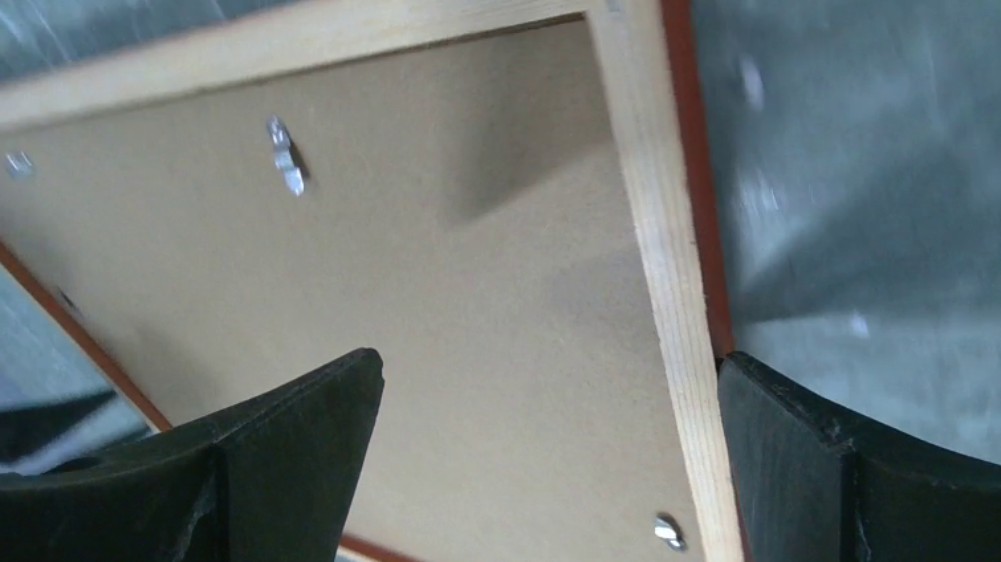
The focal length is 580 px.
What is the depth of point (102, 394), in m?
0.417
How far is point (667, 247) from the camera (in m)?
0.140
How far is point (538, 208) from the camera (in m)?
0.159
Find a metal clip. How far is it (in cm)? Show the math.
Pixel: (280, 137)
Endpoints: (270, 118), (299, 195)
Apparent size = sqrt((299 - 270)^2 + (195 - 118)^2) = 82 px
Physical size ≈ 2.7 cm
Depth = focal length * physical size / apparent size = 580 * 2.7 / 82 = 19.1 cm
